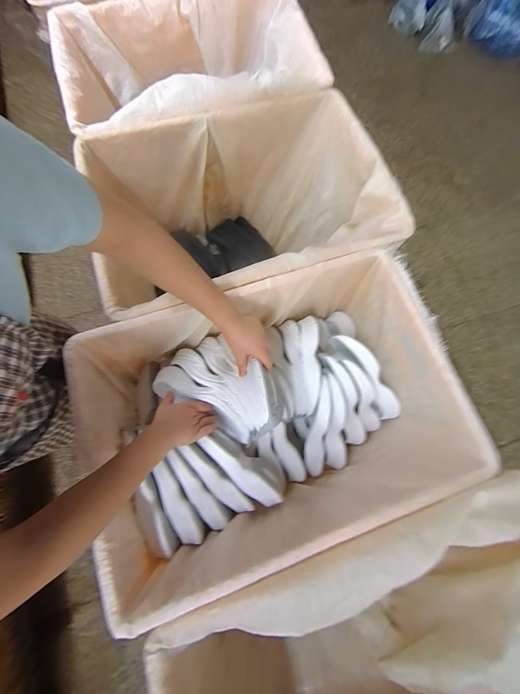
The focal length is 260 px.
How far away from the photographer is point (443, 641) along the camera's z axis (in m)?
0.51

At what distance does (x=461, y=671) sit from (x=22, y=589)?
2.316 ft

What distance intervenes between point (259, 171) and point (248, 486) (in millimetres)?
869

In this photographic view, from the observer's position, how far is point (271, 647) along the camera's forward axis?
0.69 metres

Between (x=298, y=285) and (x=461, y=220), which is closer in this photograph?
(x=298, y=285)

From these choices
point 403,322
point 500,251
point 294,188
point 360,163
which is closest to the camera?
point 403,322

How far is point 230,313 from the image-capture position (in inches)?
17.18

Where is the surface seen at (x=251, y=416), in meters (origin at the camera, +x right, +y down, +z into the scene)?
(-0.017, 0.140, 0.520)

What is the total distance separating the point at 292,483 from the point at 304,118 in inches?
37.44

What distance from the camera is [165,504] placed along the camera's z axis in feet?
1.65

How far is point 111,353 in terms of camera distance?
1.709 ft

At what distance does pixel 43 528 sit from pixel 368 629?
68.6 cm

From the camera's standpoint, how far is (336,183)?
2.376 feet

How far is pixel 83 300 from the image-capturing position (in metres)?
1.32

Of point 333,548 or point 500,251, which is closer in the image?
point 333,548

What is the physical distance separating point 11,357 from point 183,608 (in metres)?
0.41

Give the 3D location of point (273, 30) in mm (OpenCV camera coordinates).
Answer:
(40, -918, 741)

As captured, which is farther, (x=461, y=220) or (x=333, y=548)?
(x=461, y=220)

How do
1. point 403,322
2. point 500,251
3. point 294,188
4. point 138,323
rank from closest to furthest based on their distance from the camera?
point 138,323 < point 403,322 < point 294,188 < point 500,251

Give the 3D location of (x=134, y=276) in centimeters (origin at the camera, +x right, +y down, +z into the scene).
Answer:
(-27.8, -15.5, 56.8)

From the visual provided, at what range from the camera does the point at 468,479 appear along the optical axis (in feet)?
1.44

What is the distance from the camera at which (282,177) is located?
0.80 m

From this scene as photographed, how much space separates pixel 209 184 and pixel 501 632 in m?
1.14
